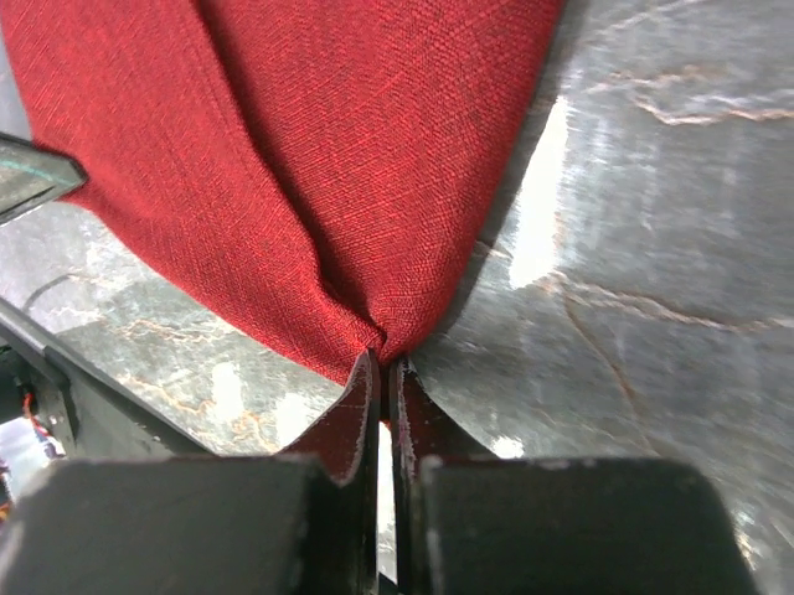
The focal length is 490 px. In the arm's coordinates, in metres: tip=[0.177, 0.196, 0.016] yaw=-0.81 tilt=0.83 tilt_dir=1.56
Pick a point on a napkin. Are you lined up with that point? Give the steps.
Napkin: pixel (310, 161)
Where the gripper would land if it went straight down: (394, 362)
Error right in the image ≈ -0.027 m
Error up in the image ≈ 0.060 m
Image right, in the arm's axes = (cos(yaw), sin(yaw)) = (cos(-0.81), sin(-0.81)) = (0.689, -0.724)
Image up, in the arm's axes = (-sin(yaw), cos(yaw)) = (0.724, 0.689)
Move = error right × image right + error up × image up = -0.027 × (0.689, -0.724) + 0.060 × (0.724, 0.689) = (0.025, 0.061) m
Goal = tip + move = (0.177, 0.196) + (0.025, 0.061) = (0.202, 0.257) m
Distance to move = √(0.025² + 0.061²) = 0.066 m
Lined up (within 0.02 m)? 0.066 ≥ 0.02, so no
